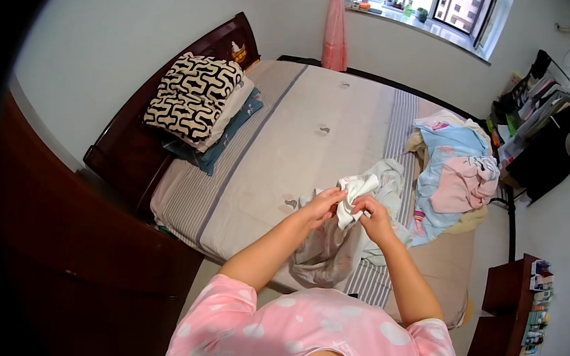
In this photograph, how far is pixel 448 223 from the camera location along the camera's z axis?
93.6cm

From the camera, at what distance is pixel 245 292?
34.9 cm

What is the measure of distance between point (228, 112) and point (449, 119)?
1.435 m

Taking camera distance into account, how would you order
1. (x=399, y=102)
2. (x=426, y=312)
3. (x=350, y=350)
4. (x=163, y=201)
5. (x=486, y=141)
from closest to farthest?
(x=350, y=350), (x=426, y=312), (x=486, y=141), (x=163, y=201), (x=399, y=102)

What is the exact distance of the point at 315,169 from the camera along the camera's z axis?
130.9cm

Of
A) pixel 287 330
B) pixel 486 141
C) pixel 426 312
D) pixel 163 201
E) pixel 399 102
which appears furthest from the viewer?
pixel 399 102

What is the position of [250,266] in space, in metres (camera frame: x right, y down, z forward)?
(-0.078, 0.186, 0.417)

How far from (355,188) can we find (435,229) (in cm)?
83.5

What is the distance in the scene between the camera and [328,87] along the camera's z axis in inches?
66.54

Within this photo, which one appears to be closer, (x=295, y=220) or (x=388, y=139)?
(x=295, y=220)

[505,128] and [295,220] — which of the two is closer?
[295,220]

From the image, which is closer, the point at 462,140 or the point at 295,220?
the point at 295,220

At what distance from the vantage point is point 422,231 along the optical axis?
1.000 metres

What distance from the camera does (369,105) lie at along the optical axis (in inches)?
60.34

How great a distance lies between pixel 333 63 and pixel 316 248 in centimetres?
220.6

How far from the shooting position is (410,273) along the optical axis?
1.142 ft

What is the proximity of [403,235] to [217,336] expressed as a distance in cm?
103.0

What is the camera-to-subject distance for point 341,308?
0.994ft

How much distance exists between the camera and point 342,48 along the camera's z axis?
208.1 cm

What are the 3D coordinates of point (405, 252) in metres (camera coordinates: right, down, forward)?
(0.254, 0.160, 0.379)

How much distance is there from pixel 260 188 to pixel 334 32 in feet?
6.337

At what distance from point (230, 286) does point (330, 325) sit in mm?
195

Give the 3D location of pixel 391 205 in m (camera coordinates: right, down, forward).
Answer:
(0.567, 0.149, 1.027)
